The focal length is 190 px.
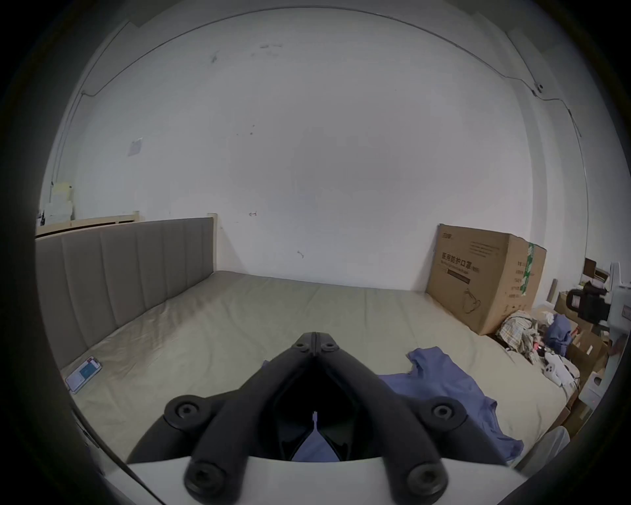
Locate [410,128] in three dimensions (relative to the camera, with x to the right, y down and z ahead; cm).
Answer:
(65.6, -86.1, 99.0)

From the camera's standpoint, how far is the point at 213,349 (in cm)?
45.9

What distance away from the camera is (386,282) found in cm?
120.1

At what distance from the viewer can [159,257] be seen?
2.043ft

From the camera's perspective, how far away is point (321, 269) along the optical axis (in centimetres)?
119.0

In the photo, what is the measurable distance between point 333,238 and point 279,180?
1.641ft

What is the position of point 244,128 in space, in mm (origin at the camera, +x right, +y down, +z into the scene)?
(-481, -848, 1018)

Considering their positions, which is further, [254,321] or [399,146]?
[399,146]

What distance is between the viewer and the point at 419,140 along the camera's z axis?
3.295 feet

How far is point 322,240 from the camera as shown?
1.155m

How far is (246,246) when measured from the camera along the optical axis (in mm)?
1171

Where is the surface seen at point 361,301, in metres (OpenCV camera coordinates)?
(0.243, 0.260, 0.954)

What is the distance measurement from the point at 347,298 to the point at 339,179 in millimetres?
705

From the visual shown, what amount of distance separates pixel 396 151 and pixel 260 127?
91.0cm

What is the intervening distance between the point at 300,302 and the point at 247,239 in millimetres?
579

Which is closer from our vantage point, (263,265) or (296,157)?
(296,157)

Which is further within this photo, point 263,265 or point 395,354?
point 263,265

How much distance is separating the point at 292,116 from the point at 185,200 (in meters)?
0.955

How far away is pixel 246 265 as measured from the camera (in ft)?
3.923

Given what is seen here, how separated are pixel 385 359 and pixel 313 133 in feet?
4.060

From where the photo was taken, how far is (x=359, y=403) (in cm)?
5.3
